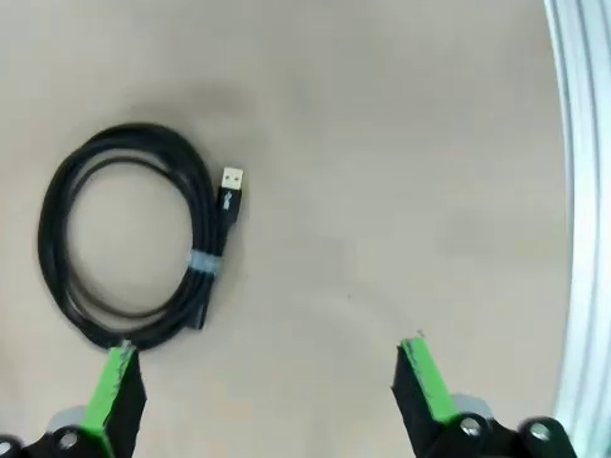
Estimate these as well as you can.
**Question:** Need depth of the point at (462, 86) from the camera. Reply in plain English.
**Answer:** The distance from the camera to the point at (462, 86) is 10.1 inches.

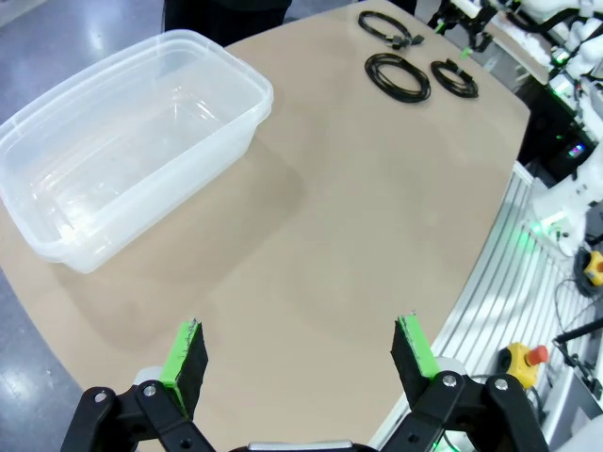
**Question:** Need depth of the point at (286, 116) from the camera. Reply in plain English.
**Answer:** The distance from the camera to the point at (286, 116) is 21.2 inches.

